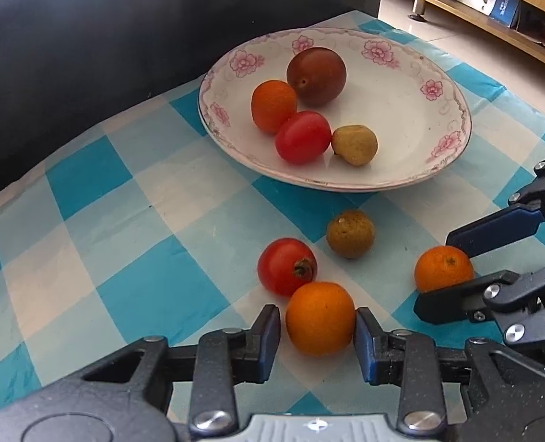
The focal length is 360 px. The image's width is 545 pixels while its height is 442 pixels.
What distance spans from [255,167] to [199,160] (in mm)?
67

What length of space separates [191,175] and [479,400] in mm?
200

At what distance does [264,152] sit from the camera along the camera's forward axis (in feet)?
0.705

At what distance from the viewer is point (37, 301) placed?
6.75 inches

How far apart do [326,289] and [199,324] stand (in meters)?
0.067

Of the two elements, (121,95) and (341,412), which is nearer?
(341,412)

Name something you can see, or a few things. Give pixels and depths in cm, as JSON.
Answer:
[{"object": "flowered plate", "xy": [409, 58], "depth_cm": 25.0}, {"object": "blue-checked tablecloth", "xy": [88, 234], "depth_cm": 19.8}, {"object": "separate small orange", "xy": [320, 319], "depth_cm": 13.5}]

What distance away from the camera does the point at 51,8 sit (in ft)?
0.561

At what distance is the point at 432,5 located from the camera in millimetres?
1101

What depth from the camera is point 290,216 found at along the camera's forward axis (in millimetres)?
203

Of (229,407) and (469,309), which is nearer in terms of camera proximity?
(229,407)

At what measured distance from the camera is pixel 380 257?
185 mm

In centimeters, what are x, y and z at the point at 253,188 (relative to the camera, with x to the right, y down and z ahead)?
(-1.2, -1.9, 21.6)

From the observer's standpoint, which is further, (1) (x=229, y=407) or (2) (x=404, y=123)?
(2) (x=404, y=123)

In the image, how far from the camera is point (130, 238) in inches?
7.73

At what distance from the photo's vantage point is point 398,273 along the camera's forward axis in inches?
7.05

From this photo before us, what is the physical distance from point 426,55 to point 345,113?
0.153 m

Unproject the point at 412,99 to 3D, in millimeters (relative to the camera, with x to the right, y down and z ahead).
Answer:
(104, -93, 245)
